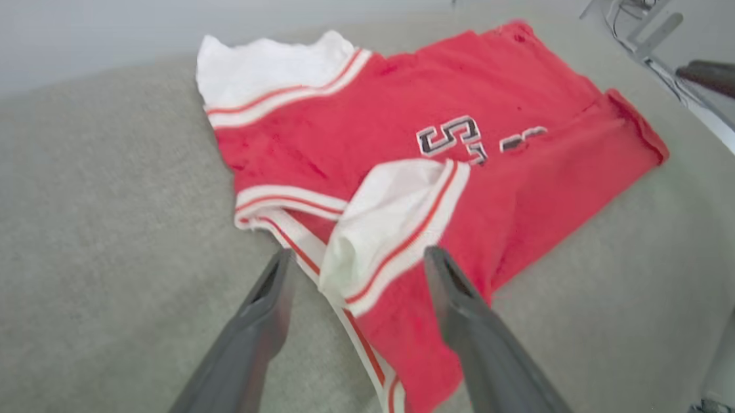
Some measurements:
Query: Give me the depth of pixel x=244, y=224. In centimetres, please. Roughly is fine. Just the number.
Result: 21
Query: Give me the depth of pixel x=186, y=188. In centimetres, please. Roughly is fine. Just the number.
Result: 21
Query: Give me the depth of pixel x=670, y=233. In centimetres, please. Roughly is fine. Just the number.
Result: 34
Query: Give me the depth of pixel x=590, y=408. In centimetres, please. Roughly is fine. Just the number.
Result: 22
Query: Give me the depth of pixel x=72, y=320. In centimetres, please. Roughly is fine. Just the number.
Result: 16
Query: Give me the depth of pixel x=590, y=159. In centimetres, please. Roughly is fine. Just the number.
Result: 33
